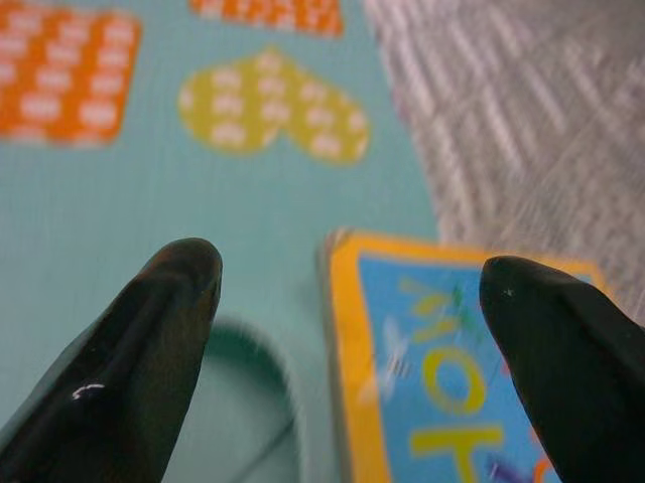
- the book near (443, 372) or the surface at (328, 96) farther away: surface at (328, 96)
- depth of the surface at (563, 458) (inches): 2.9
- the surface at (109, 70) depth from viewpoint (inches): 9.6
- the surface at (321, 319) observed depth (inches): 7.1
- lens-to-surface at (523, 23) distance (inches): 19.5
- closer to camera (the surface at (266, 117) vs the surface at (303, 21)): surface at (266, 117)
